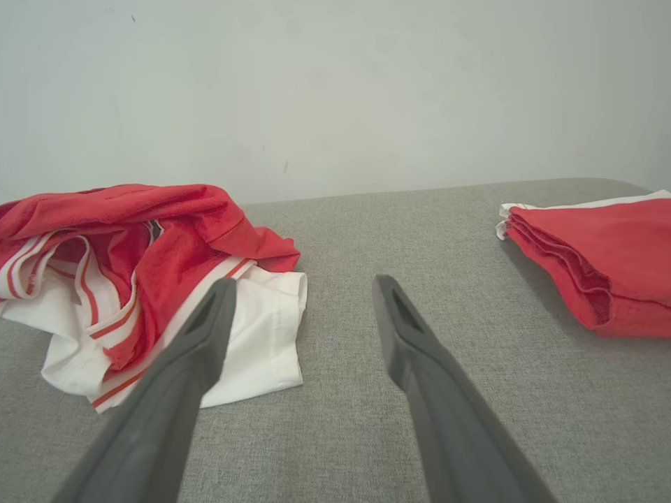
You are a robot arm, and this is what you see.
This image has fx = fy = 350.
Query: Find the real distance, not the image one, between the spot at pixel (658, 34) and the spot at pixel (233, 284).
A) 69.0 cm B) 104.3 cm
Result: A) 69.0 cm
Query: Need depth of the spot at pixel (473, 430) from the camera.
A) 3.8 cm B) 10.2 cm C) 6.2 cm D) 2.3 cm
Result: C) 6.2 cm
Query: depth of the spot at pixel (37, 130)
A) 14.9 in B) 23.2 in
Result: B) 23.2 in
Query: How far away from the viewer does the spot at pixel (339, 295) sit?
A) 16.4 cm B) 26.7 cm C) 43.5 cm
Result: B) 26.7 cm
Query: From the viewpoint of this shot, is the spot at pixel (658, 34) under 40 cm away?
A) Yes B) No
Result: B) No
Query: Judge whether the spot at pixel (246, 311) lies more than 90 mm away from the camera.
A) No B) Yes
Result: B) Yes
